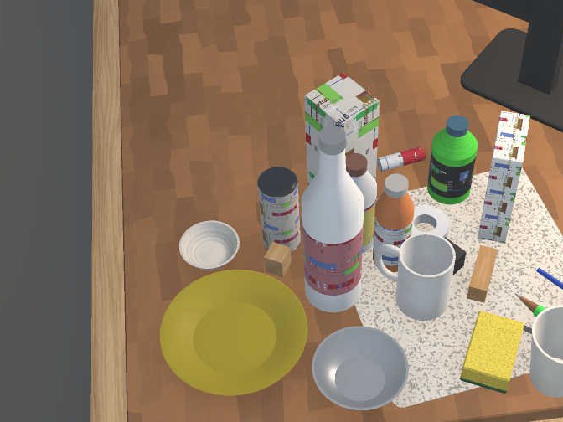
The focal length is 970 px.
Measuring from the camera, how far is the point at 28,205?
63.23 inches

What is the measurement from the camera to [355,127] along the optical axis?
50.30 inches

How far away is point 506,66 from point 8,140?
80.2 centimetres

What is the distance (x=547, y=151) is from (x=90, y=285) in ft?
3.609

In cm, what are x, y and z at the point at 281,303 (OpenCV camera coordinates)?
(-0.1, 12.3, 129.3)

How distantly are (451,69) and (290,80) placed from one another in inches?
10.40

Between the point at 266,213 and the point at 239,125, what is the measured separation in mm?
274

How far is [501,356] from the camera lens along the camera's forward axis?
120.5 cm

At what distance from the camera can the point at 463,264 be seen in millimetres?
1330

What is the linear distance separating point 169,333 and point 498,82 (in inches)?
26.50

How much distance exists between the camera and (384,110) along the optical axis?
1.533m

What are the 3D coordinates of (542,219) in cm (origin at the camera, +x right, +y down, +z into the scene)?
(37.0, 1.2, 138.0)

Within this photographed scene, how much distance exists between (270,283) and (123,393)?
791 millimetres

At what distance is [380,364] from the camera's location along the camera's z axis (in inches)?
48.67

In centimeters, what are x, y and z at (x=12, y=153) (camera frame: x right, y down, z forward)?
(-42.6, -9.1, 154.2)

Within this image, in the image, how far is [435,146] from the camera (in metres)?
1.346

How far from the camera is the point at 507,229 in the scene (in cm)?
133.3

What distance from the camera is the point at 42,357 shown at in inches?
62.01
